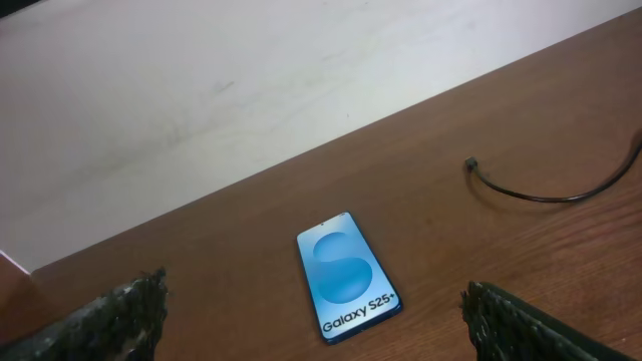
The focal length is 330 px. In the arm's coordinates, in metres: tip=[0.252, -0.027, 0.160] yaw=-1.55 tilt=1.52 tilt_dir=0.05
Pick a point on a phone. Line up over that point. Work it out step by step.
Phone: at (355, 296)
Where the gripper would land: below the picture
Offset right in the picture ≈ -0.031 m
Offset up in the picture ≈ 0.140 m
Picture right, in the arm's axes = (cos(yaw), sin(yaw)) = (cos(-1.55), sin(-1.55)) = (0.021, -1.000)
Picture up, in the arm's axes = (-sin(yaw), cos(yaw)) = (1.000, 0.021)
Move = offset right × picture right + offset up × picture up = -0.031 × (0.021, -1.000) + 0.140 × (1.000, 0.021) = (0.139, 0.034) m
New position = tip + move = (0.252, -0.027) + (0.139, 0.034) = (0.391, 0.007) m
Length of the move = √(0.139² + 0.034²) = 0.143 m
Lined up before the move (within 0.02 m)? 0.143 ≥ 0.02, so no
